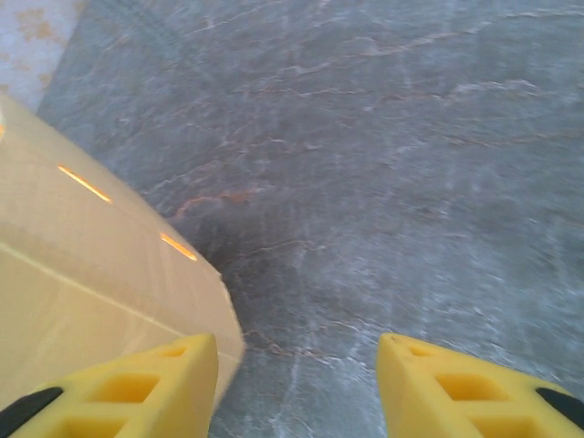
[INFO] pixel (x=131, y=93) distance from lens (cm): 40.1
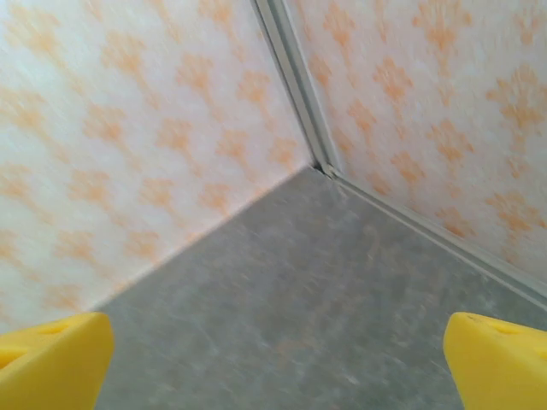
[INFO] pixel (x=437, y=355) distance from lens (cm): 29.3
